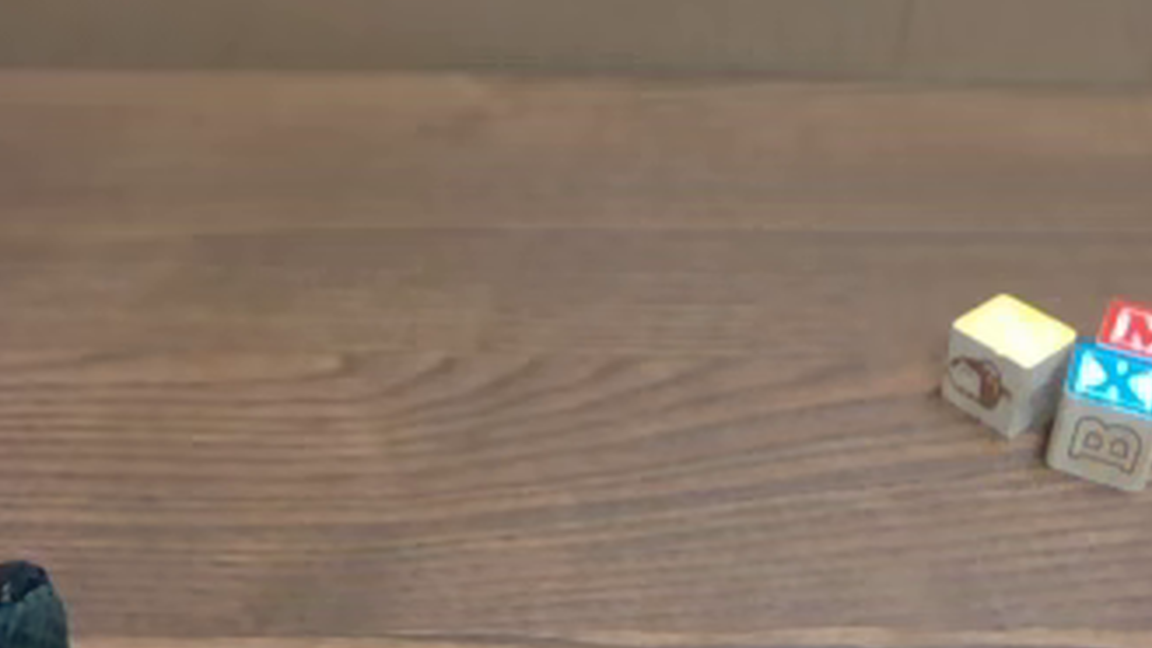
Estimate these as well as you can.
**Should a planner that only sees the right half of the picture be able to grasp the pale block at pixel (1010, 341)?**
yes

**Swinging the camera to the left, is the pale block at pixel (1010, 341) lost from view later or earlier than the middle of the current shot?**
earlier

